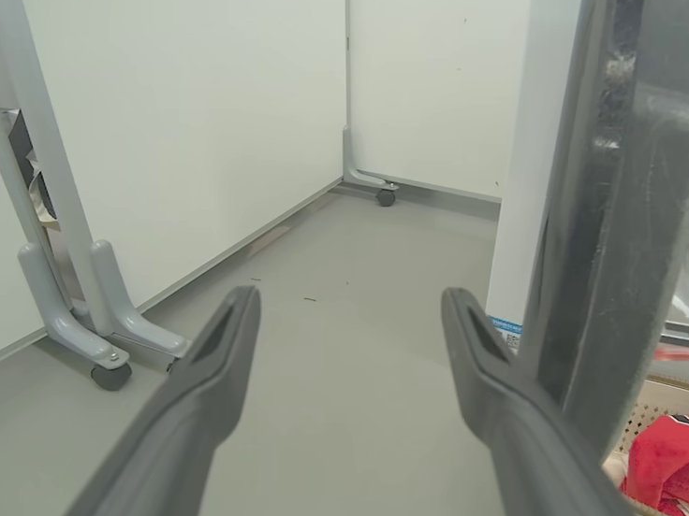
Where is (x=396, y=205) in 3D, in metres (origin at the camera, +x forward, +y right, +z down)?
(1.382, 0.162, -0.161)

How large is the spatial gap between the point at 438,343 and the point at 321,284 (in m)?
0.283

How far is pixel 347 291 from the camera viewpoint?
0.973 m

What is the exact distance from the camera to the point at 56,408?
63.4cm

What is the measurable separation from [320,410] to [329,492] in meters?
0.132

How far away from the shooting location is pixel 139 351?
2.491 ft

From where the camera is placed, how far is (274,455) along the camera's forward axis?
61.2cm

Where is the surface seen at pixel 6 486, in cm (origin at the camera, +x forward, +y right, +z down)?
(53.0, -39.4, 26.8)

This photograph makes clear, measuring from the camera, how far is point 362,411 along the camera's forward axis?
69.5 cm

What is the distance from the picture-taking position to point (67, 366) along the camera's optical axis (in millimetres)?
706

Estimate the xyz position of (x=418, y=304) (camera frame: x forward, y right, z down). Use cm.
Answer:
(95.0, 15.8, 9.7)

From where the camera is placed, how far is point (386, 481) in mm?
595

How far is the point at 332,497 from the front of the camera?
568 millimetres

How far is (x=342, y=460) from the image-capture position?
617mm
